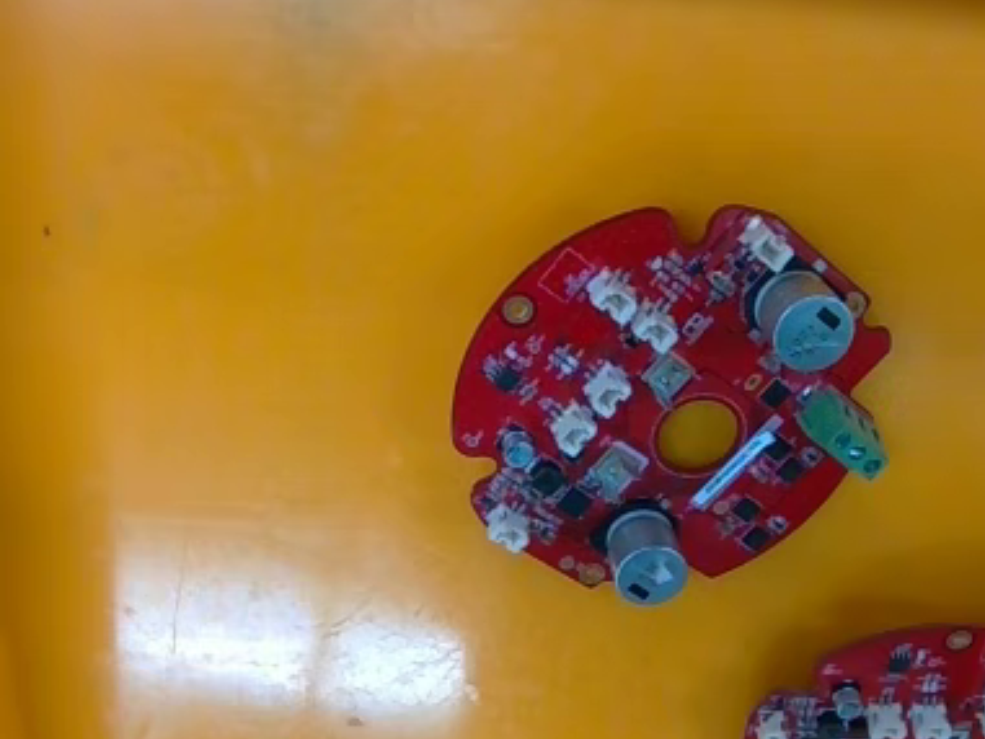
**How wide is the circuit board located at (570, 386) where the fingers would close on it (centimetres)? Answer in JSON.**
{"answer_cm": 8.3}

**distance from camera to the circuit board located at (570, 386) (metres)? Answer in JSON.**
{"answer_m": 0.210}

